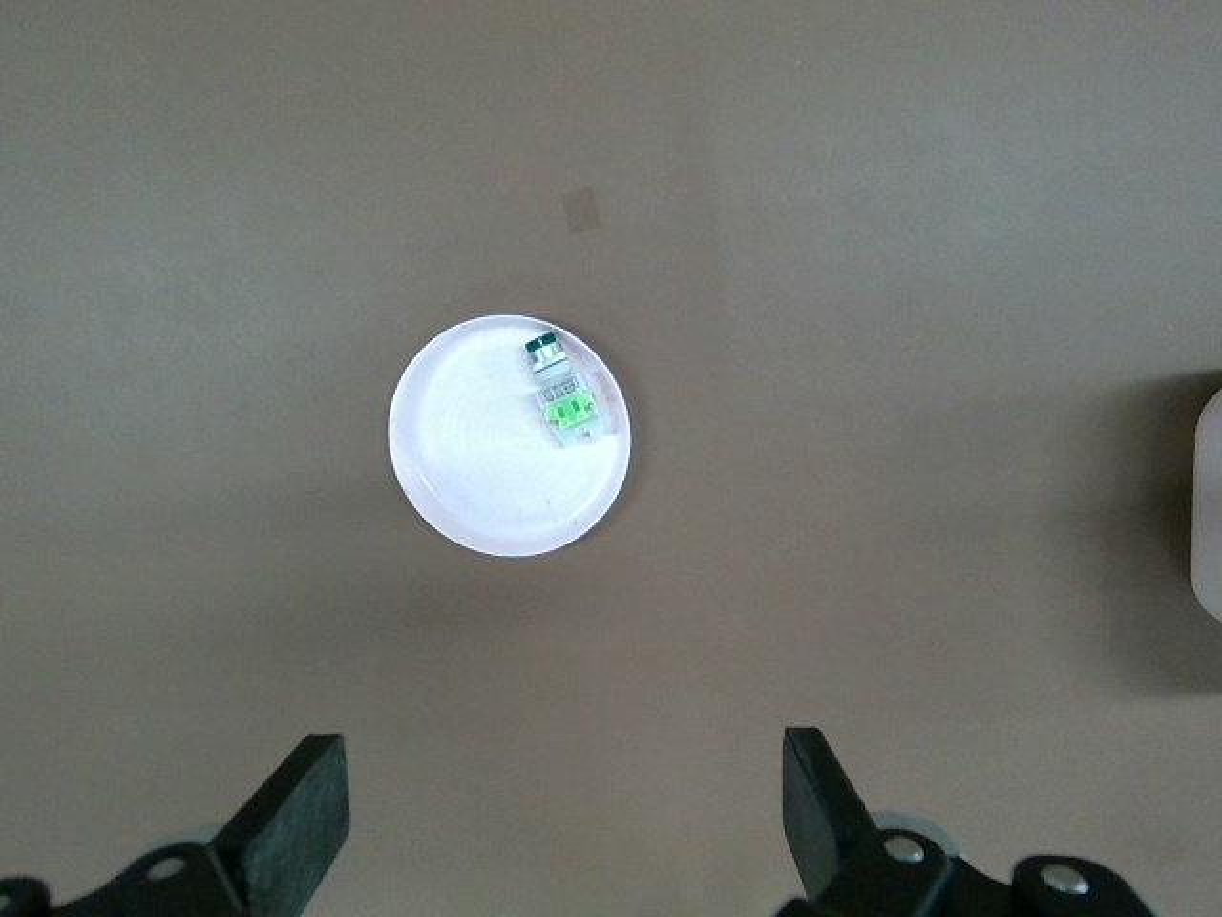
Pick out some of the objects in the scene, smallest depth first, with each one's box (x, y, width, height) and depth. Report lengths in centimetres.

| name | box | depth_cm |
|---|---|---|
| small clear plastic bottle | [525, 332, 78, 115] | 54.3 |
| white round plate | [388, 315, 242, 241] | 57.8 |

